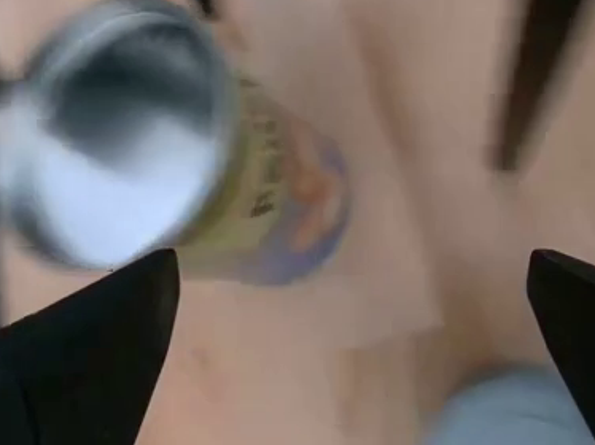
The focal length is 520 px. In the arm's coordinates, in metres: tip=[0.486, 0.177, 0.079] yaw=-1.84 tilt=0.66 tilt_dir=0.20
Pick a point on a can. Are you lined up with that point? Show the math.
Can: pixel (151, 143)
Spot straight below the gripper: (415, 277)
Gap right in the image ≈ -0.041 m
Gap up in the image ≈ 0.026 m
Image right, in the arm's axes = (cos(yaw), sin(yaw)) = (cos(-1.84), sin(-1.84)) = (-0.266, -0.964)
Image up, in the arm's axes = (-sin(yaw), cos(yaw)) = (0.964, -0.266)
Move = gap right × image right + gap up × image up = -0.041 × (-0.266, -0.964) + 0.026 × (0.964, -0.266) = (0.036, 0.033) m
Target = tip + move = (0.486, 0.177) + (0.036, 0.033) = (0.522, 0.210) m
Length of the move = √(0.036² + 0.033²) = 0.049 m
Lined up (within 0.02 m)? 0.049 ≥ 0.02, so no
